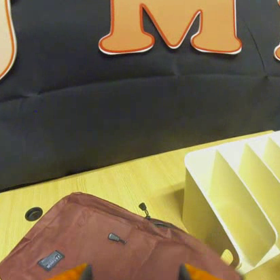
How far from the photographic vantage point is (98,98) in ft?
1.70

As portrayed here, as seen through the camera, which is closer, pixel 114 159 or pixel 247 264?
pixel 247 264

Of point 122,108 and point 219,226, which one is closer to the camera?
point 219,226

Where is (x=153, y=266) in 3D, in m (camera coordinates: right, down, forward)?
(0.027, 0.251, 0.324)

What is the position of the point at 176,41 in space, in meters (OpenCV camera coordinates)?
(0.089, -0.273, 0.468)

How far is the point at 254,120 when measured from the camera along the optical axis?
77.2 centimetres

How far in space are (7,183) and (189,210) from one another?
55.1 cm

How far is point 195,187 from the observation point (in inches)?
15.37

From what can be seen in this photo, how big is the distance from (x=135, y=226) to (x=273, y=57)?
0.69m

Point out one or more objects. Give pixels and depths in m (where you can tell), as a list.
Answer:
- schoolbag [117,274]: 0.310 m
- white bookshelf [259,196]

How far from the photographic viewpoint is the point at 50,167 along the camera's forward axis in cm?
60.8

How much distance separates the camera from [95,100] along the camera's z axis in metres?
0.52

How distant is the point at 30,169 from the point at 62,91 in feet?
0.96

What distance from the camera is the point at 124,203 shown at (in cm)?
55.8

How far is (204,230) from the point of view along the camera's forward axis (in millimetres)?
381

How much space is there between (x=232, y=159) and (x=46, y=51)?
1.629ft

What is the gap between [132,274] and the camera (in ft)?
1.02

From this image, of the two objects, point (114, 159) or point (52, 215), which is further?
point (114, 159)
